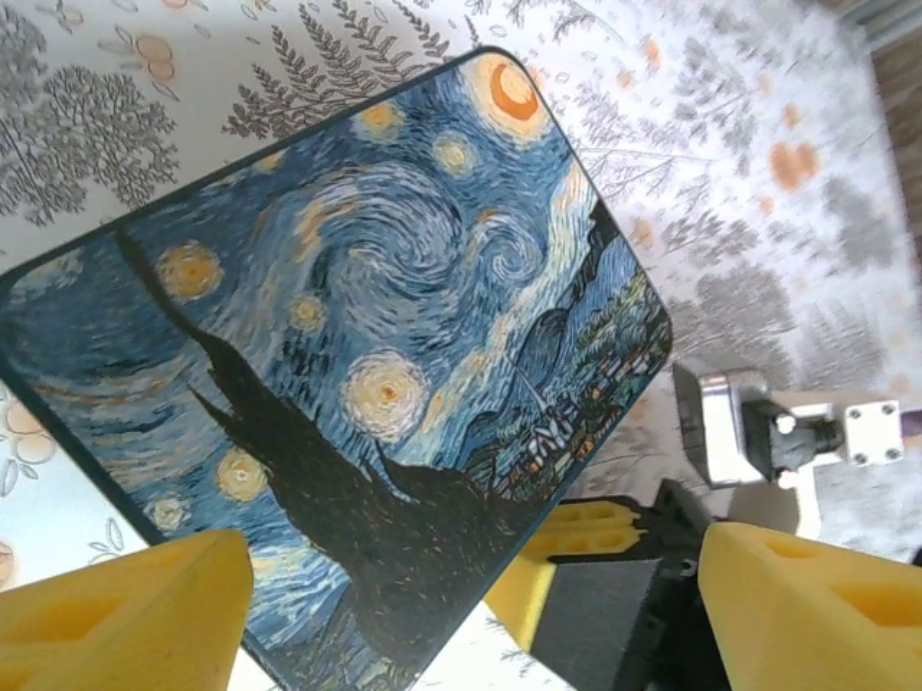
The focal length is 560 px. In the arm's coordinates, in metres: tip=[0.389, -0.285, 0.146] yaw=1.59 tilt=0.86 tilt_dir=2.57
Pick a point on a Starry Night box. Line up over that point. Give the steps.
Starry Night box: pixel (356, 351)
Where the gripper would land: (356, 528)
Gap right in the image ≈ -0.002 m
Gap up in the image ≈ 0.045 m
Image right, in the arm's axes = (cos(yaw), sin(yaw)) = (cos(1.59), sin(1.59)) = (-0.019, 1.000)
Image up, in the arm's axes = (-sin(yaw), cos(yaw)) = (-1.000, -0.019)
Move = gap right × image right + gap up × image up = -0.002 × (-0.019, 1.000) + 0.045 × (-1.000, -0.019) = (-0.045, -0.003) m
New position = tip + move = (0.389, -0.285) + (-0.045, -0.003) = (0.344, -0.288) m
Length of the move = √((-0.045)² + (-0.003)²) = 0.045 m
Lined up before moving (within 0.02 m)? 0.045 ≥ 0.02, so no
